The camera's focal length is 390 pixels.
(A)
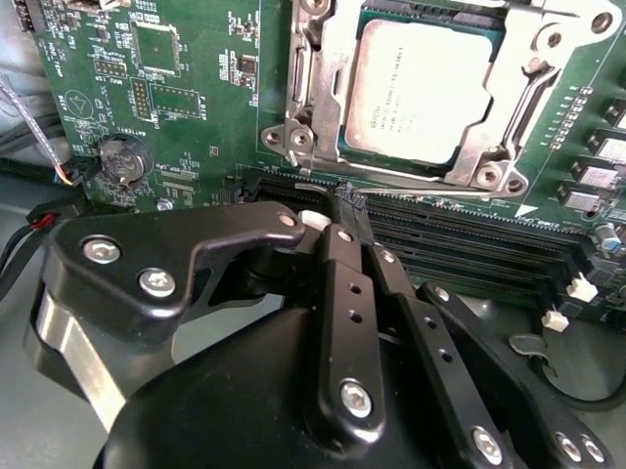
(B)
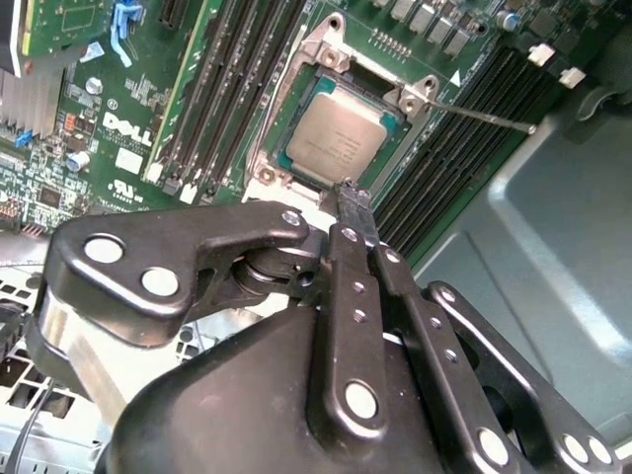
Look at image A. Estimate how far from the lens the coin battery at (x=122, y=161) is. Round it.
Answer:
17 centimetres
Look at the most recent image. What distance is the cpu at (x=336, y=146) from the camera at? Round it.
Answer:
20 centimetres
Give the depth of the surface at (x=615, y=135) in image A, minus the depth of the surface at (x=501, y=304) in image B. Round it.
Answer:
-6 centimetres
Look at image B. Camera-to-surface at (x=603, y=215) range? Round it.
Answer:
16 centimetres
